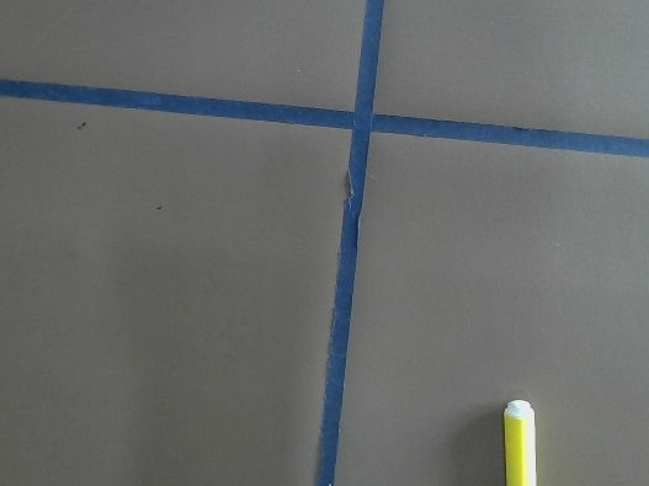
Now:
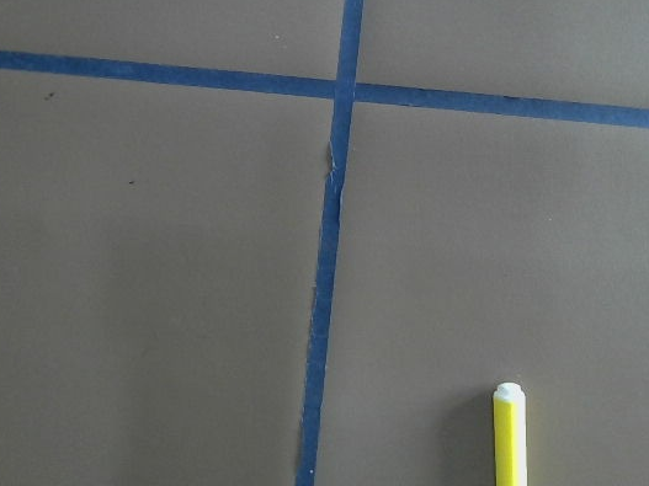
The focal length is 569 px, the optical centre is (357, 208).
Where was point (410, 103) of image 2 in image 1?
[425, 134]
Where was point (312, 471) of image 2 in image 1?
[330, 485]
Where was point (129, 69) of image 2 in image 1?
[158, 100]
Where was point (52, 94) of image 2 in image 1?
[84, 123]
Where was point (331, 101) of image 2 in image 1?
[350, 131]
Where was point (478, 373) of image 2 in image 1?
[490, 391]
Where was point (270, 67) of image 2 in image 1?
[291, 98]
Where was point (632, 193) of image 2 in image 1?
[635, 220]
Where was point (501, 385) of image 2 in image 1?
[512, 403]
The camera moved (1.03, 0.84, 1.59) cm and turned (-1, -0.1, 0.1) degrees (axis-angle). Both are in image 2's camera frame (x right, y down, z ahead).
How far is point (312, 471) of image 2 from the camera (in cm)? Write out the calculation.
In image 1: (330, 485)
Lens distortion: small
Without the rotation = (330, 485) rotated by (1, 0.1, -0.1) degrees = (332, 473)
Parallax in x = 332 - 312 = 20 px
Pixels from centre = 332 - 357 = -25 px
Depth = (focal length × move right - pixels from centre × move ahead) / parallax = (569 × 1.03 - (-25) × 1.59) / 20 = (586.07 - (-39.75)) / 20 = 625.82 / 20 = 31.3 cm
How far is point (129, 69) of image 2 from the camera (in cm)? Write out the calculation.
In image 1: (158, 100)
Lens distortion: small
Without the rotation = (158, 100) rotated by (1, 0.1, -0.1) degrees = (158, 90)
Parallax in x = 158 - 129 = 29 px
Pixels from centre = 158 - 357 = -199 px
Depth = (focal length × move right - pixels from centre × move ahead) / parallax = (569 × 1.03 - (-199) × 1.59) / 29 = (586.07 - (-316.41)) / 29 = 902.48 / 29 = 31.1 cm
